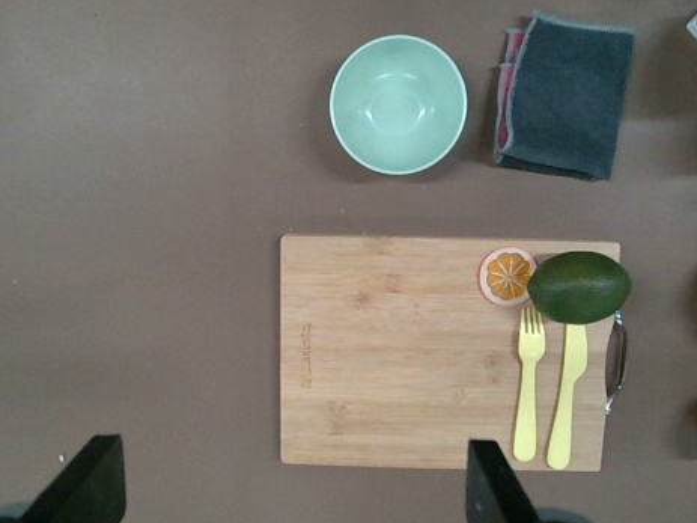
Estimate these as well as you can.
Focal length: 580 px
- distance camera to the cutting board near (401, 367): 585 mm
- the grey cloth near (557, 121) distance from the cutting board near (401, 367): 280 mm
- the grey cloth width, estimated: 109 mm
